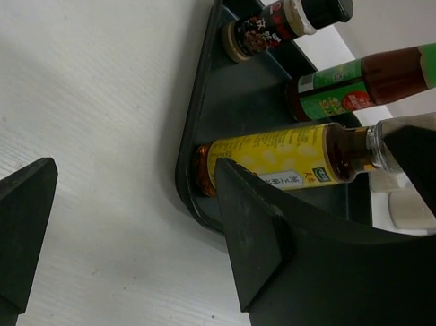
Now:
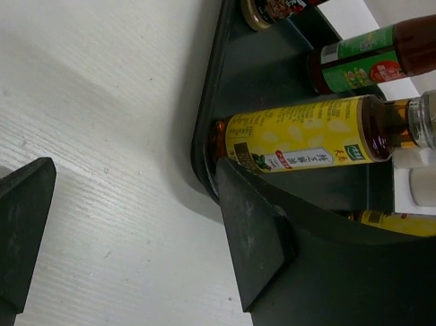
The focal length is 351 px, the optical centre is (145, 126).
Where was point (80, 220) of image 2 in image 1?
[70, 238]
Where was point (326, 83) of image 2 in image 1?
[303, 111]
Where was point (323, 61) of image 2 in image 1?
[300, 90]
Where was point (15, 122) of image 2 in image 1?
[12, 145]
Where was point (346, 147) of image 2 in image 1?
[314, 169]
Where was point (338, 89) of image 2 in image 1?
[315, 116]
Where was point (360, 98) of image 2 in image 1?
[325, 126]
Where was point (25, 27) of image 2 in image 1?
[24, 60]
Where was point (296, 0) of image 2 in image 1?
[271, 36]
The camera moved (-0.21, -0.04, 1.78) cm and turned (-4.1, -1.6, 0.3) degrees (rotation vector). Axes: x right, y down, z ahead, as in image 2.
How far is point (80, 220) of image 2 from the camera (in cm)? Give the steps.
Same point in image 1: (70, 238)
Lens distortion: small
Without the rotation = (70, 238) rotated by (4.1, 1.6, -0.3) degrees = (82, 211)
Shift in y = 211 - 220 = -9 px, too small to triangulate
Depth ≈ 18.2 cm
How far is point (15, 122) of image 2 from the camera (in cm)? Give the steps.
Same point in image 1: (12, 145)
Lens distortion: small
Without the rotation = (12, 145) rotated by (4.1, 1.6, -0.3) degrees = (23, 120)
Shift in x = 23 - 15 = 8 px, too small to triangulate
Depth ≈ 16.8 cm
